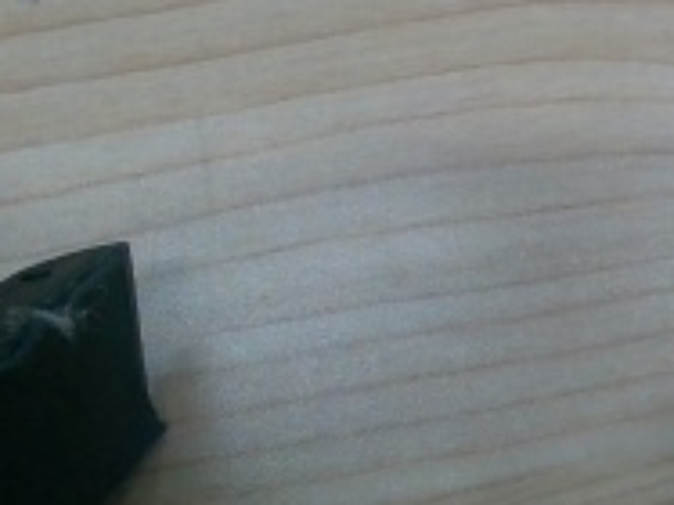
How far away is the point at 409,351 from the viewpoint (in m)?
0.10

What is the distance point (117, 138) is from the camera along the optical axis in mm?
121

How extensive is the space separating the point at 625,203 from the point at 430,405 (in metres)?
0.04

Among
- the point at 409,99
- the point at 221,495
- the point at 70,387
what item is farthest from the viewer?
the point at 409,99

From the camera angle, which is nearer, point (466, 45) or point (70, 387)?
point (70, 387)

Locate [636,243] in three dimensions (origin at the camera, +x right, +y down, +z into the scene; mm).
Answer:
(41, -1, 104)

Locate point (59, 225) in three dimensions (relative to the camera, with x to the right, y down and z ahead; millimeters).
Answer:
(-38, -4, 115)

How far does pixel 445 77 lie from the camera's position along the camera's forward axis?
120 mm

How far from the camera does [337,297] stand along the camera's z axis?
10.6 centimetres

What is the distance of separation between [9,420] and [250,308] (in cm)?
4.2

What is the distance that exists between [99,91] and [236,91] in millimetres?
21

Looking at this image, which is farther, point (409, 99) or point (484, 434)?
point (409, 99)

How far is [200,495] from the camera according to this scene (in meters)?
0.10

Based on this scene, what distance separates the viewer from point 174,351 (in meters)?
0.10

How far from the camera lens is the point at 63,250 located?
11.4 centimetres

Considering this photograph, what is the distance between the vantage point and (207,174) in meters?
0.12

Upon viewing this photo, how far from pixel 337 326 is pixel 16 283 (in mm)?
39

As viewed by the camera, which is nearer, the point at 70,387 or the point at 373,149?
the point at 70,387

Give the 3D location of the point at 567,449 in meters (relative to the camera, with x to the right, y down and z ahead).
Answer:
(0.029, 0.024, 0.094)

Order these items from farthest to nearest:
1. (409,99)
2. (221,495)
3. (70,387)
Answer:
1. (409,99)
2. (221,495)
3. (70,387)

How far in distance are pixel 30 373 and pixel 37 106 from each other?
65mm

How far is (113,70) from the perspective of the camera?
12.6 centimetres

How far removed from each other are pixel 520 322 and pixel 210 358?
0.04m
